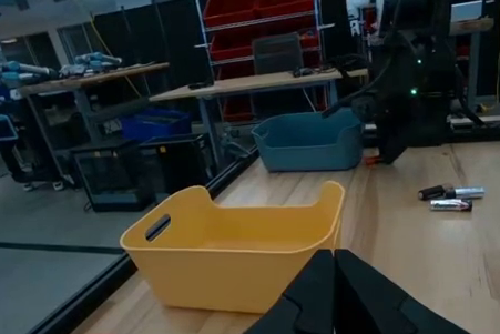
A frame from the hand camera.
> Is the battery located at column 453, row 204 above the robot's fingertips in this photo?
Yes.
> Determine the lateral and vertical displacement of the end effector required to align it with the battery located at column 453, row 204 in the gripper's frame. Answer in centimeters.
Right 18.8 cm, then down 10.2 cm.
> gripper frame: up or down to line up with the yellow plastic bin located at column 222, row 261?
Down.
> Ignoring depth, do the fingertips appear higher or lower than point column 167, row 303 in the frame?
Higher.
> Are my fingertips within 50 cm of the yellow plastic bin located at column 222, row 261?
Yes.
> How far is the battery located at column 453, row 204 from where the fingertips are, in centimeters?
39.6 cm.
